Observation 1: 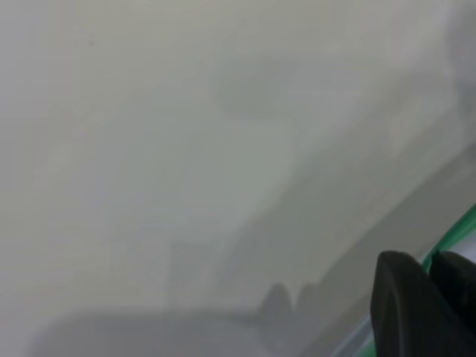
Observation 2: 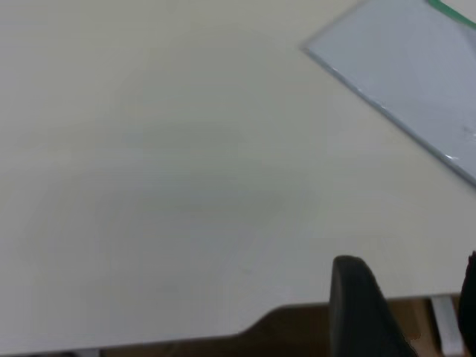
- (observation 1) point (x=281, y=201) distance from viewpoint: 0.213 meters.
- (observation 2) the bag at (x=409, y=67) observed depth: 0.631 meters.
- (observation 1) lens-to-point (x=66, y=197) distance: 0.199 meters.
